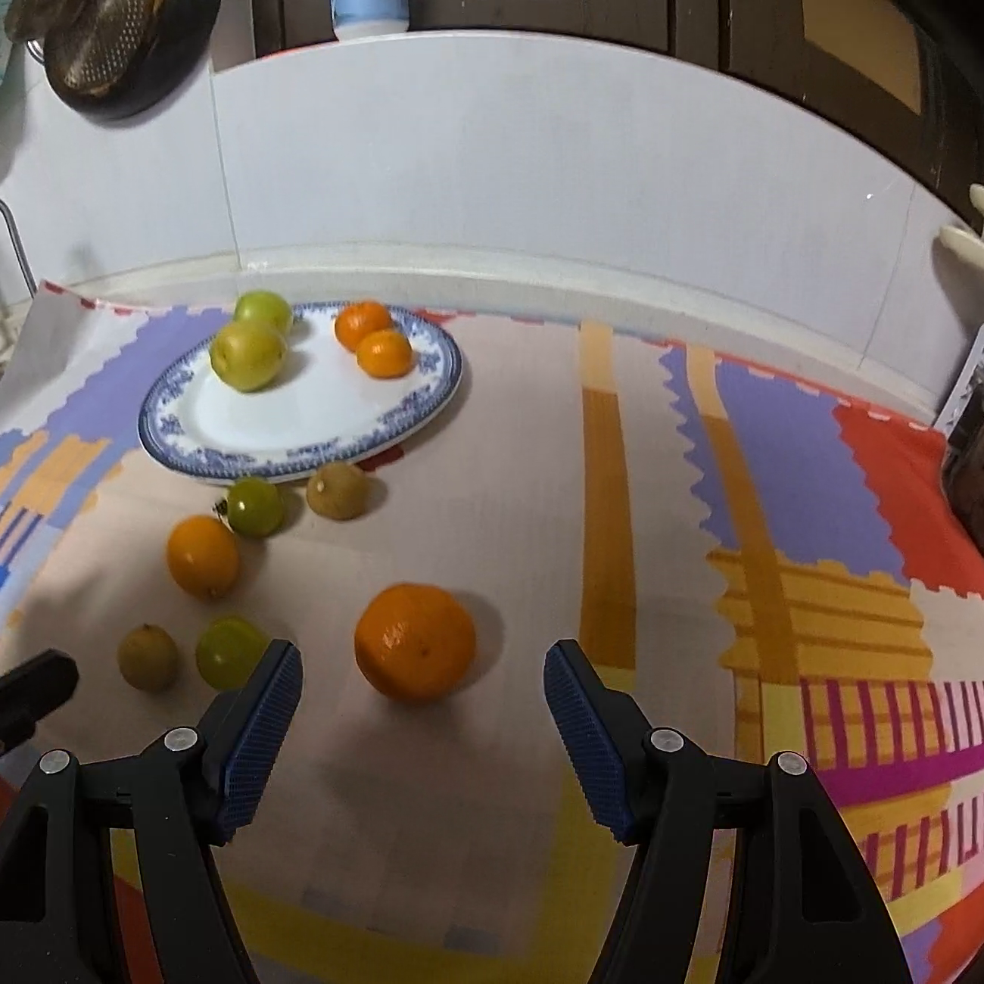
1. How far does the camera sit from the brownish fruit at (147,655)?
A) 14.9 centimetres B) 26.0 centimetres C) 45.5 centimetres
A
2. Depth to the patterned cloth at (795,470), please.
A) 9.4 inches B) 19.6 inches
A
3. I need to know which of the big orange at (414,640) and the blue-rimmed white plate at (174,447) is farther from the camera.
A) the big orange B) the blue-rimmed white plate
B
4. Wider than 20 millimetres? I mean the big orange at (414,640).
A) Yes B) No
A
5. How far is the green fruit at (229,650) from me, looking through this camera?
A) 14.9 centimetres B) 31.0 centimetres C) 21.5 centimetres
A
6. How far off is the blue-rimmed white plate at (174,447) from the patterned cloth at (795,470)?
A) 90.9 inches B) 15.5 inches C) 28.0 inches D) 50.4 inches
B
